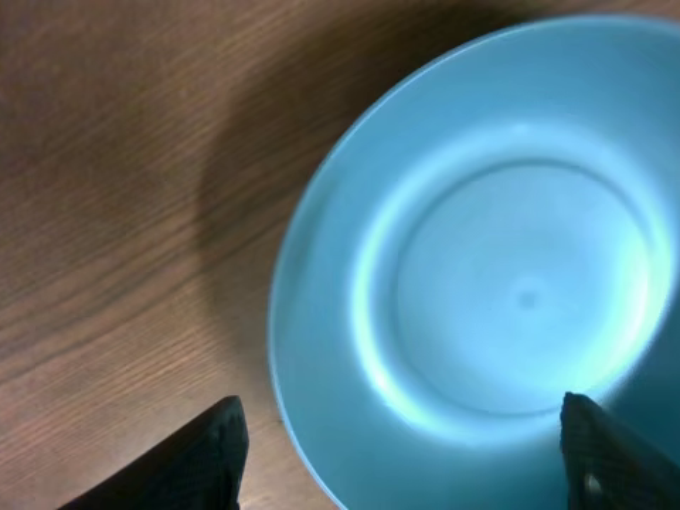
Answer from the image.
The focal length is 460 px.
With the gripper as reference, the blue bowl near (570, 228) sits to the right.
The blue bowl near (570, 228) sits 194 millimetres from the camera.
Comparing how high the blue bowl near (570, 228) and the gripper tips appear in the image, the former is higher.
